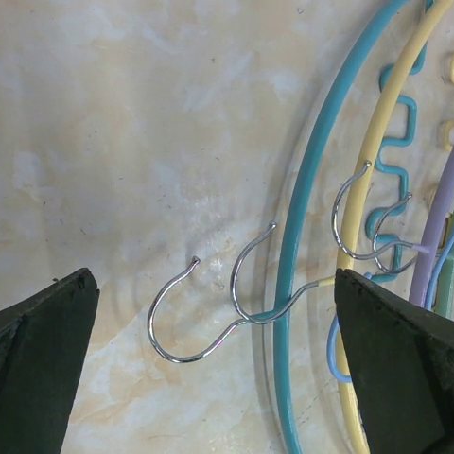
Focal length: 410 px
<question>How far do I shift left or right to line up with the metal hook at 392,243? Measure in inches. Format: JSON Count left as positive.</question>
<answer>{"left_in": -4.4}</answer>
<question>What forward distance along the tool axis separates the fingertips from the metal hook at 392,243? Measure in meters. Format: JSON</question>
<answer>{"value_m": 0.075}</answer>
